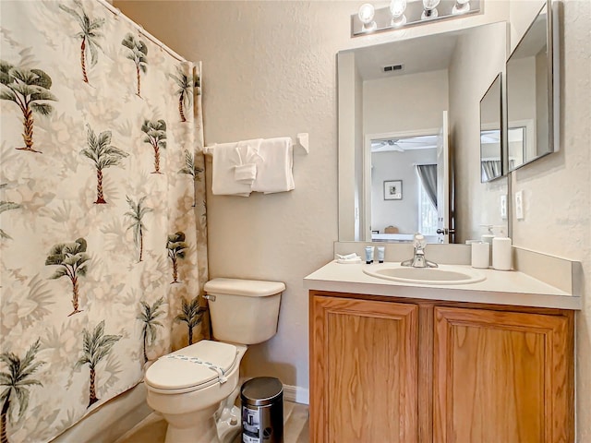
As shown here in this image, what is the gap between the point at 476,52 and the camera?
4.91ft

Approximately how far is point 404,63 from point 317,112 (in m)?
0.52

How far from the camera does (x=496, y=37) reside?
56.7 inches

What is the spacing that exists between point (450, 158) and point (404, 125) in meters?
0.29

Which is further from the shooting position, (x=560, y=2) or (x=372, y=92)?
(x=372, y=92)

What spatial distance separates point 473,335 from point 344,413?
576 millimetres

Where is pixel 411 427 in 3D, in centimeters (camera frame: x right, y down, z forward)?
(42, 75, 110)

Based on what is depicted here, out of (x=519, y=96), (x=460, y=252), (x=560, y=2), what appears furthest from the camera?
(x=460, y=252)

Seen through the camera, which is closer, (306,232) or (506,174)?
(506,174)

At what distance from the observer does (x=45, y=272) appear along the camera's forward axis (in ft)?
3.78

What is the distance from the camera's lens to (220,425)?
5.31 ft

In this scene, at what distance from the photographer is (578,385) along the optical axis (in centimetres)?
93

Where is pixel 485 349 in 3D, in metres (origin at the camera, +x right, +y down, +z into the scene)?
(0.64, 0.43, 1.02)

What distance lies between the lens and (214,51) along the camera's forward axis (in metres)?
1.96

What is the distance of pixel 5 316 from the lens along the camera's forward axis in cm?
103

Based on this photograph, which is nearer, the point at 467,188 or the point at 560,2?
the point at 560,2

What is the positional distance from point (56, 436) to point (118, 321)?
0.46 m

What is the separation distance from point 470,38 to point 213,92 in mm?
1481

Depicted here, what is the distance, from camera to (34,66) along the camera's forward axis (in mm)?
1119

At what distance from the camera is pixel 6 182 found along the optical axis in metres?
1.05

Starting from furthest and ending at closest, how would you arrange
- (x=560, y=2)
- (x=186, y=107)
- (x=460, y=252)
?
1. (x=186, y=107)
2. (x=460, y=252)
3. (x=560, y=2)

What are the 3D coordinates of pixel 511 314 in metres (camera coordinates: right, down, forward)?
(0.71, 0.30, 0.99)

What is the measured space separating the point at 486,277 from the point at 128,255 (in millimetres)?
1613
